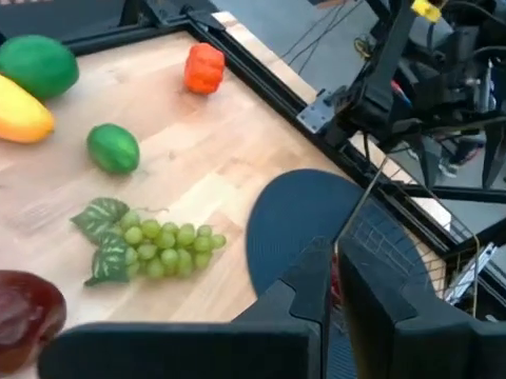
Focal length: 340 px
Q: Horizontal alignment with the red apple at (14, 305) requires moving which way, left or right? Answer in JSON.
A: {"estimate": "left"}
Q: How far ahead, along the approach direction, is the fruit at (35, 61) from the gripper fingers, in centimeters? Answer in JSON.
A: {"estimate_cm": 31.0}
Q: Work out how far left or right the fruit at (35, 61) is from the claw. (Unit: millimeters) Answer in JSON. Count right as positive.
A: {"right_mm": -311}
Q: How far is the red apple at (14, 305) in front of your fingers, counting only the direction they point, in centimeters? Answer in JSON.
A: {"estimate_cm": 10.4}
